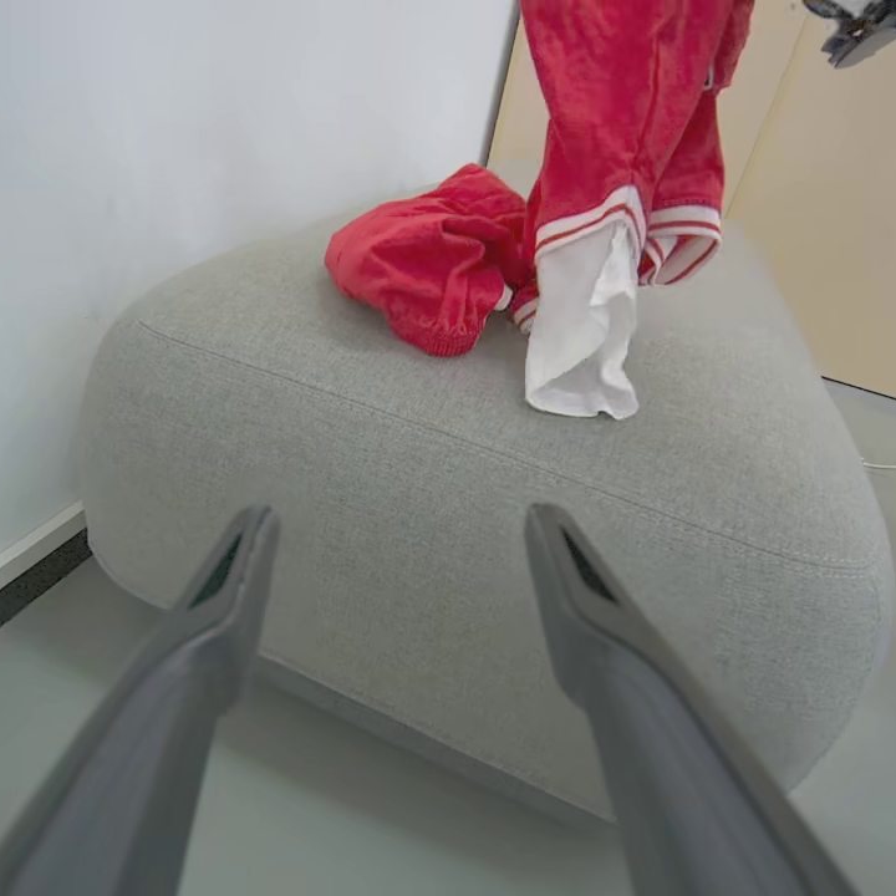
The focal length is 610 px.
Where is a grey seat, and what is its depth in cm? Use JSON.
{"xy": [461, 499], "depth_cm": 34.9}
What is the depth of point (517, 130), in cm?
146.5
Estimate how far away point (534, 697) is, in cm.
37.3
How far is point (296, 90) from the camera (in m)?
0.712
